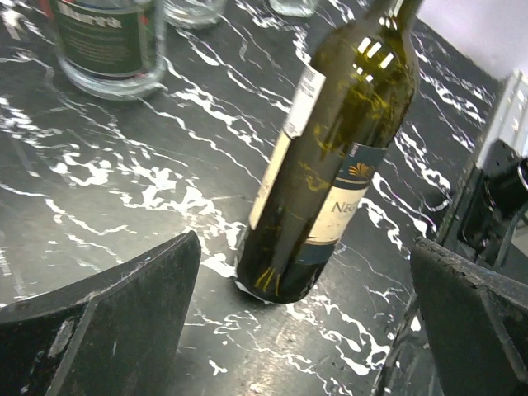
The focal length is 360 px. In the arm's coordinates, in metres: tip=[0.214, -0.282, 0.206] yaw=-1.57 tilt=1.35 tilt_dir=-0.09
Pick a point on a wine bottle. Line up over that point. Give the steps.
Wine bottle: pixel (359, 80)
Spot straight below the gripper: (225, 312)
Gap right in the image: about 0.036 m
Gap up in the image: about 0.106 m
Image right, in the arm's axes = (cos(yaw), sin(yaw)) = (cos(-1.57), sin(-1.57)) = (0.001, -1.000)
Image up, in the arm's axes = (-sin(yaw), cos(yaw)) = (1.000, 0.001)
Move = gap right * image right + gap up * image up = 0.036 * (0.001, -1.000) + 0.106 * (1.000, 0.001) = (0.106, -0.036) m
New position = tip + move = (0.214, -0.282) + (0.106, -0.036) = (0.320, -0.318) m
Distance to move = sqrt(0.106^2 + (-0.036)^2) = 0.112 m
Lined up before moving (within 0.02 m)? 0.112 >= 0.02, so no
